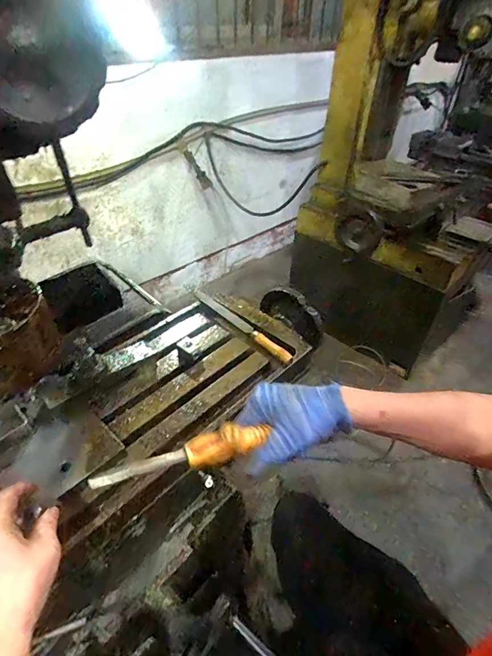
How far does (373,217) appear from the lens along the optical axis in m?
1.194

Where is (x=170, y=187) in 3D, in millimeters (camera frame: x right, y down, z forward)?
(-357, -667, 1780)

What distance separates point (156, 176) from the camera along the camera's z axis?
66.83 inches

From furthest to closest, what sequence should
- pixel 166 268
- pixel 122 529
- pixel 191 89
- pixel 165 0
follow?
pixel 166 268, pixel 191 89, pixel 165 0, pixel 122 529

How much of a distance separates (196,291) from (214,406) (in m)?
0.283

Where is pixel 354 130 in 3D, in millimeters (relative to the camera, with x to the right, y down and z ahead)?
(412, -752, 1429)

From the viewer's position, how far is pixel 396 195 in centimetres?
114.0

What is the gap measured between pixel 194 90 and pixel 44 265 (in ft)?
3.328

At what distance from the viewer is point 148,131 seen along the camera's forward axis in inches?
69.17

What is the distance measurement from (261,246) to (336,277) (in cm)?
72.0

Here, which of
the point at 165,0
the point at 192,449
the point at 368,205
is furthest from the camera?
the point at 165,0

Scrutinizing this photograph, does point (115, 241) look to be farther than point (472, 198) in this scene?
Yes

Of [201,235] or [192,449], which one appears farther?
[201,235]

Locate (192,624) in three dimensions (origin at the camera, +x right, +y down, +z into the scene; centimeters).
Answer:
(-7.4, 40.6, 51.5)

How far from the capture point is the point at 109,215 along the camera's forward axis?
164.1cm

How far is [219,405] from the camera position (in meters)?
0.557

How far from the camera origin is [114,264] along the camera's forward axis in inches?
71.03

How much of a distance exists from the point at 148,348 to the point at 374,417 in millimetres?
352

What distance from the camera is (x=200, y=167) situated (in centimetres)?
183.1

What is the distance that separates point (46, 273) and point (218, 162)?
40.24 inches

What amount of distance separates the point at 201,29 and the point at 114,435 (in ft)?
6.015

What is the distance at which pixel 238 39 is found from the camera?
5.549 feet
